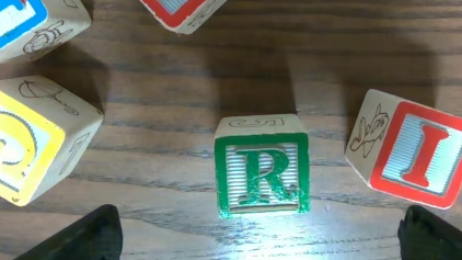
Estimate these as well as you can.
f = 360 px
In the tool frame, where vertically is the yellow block compared with the gripper's line of pointing? 1.3 cm up
Quick sanity check: is the cube @ [26, 127] closer than 4 cm to the end effector tips? Answer yes or no. No
side-to-side offset of the yellow block from fingertips 7.7 cm to the left
